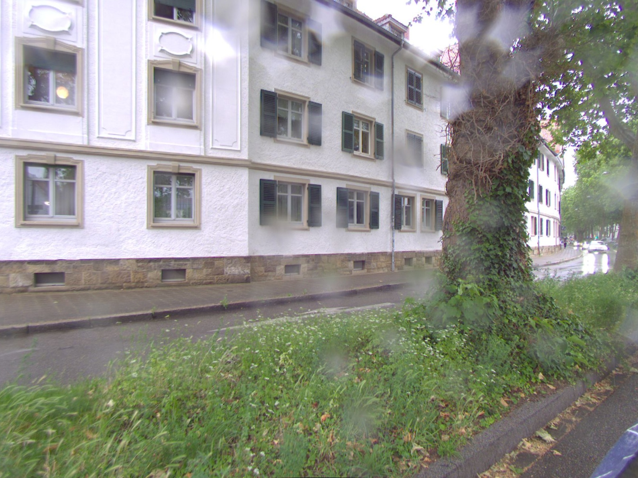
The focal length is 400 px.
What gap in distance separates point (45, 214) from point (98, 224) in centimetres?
139

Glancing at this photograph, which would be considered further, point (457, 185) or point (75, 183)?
point (75, 183)

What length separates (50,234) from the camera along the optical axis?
1069cm

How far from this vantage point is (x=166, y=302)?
9.19 metres

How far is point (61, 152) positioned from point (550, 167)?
41.9 meters

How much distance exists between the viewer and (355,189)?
53.5 feet

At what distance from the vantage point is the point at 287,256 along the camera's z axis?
13.9 metres

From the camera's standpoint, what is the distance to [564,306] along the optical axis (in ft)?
21.1

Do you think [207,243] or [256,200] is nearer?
[207,243]

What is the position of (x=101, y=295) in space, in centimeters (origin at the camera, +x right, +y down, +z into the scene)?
(-563, 140, 1028)

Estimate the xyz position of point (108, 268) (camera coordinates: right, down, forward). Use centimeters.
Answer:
(-592, 80, 1116)

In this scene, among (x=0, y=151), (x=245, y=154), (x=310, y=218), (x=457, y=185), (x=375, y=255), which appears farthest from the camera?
(x=375, y=255)

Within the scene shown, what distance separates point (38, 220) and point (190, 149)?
4.40m

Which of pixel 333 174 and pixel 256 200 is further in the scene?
pixel 333 174

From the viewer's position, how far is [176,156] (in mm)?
11856

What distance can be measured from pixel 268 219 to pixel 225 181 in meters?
1.90

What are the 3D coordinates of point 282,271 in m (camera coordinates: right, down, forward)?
(-1.27, 1.08, 13.77)

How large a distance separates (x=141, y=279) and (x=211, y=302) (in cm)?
343

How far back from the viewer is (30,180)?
10945 millimetres

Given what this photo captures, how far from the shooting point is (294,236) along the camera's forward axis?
14.2 meters

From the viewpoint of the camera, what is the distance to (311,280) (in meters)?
13.4

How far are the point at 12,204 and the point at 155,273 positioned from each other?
12.8ft

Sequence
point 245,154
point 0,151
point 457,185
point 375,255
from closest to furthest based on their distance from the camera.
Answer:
point 457,185 < point 0,151 < point 245,154 < point 375,255
